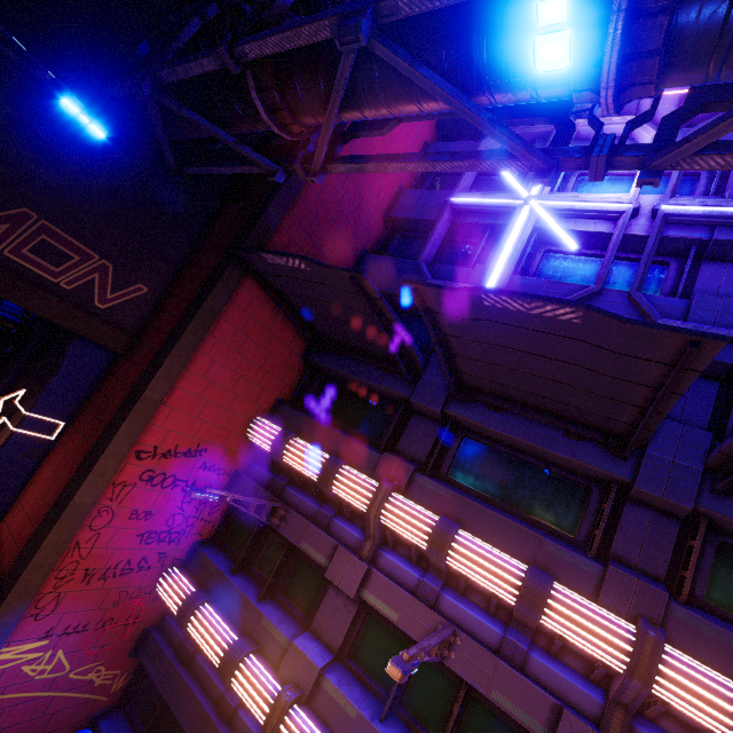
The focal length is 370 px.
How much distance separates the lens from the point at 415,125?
43.7 feet

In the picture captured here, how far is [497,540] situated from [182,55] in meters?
13.5

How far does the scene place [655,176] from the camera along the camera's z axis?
3.82 m

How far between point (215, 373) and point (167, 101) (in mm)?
5842

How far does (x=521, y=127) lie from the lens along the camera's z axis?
11.8 metres

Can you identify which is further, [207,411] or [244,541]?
[244,541]

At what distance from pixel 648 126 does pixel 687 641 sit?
11831mm

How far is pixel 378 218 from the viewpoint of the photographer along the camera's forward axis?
43.1 feet

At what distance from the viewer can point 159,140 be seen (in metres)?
8.12

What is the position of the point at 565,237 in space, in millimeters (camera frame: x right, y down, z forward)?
(5066, -3285, 9344)

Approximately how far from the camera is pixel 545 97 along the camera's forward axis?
4.19m

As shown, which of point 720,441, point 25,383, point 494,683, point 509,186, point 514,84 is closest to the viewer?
point 514,84

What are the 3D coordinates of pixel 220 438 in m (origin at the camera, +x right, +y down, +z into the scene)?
(-4.11, 2.02, 10.32)

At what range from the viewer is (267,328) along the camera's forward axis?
34.6ft

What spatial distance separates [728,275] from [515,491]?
6.91m

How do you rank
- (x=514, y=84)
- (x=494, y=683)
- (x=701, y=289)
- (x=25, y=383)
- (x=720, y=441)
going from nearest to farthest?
(x=514, y=84), (x=494, y=683), (x=720, y=441), (x=701, y=289), (x=25, y=383)

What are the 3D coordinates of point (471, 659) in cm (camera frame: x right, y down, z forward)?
(200, 559, 700)

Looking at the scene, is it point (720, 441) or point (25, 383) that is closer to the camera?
point (720, 441)

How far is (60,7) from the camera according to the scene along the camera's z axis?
7.12m

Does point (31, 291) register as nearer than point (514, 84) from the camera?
No

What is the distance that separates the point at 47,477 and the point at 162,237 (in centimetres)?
639

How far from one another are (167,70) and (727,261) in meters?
12.3

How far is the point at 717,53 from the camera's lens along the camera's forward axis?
313cm
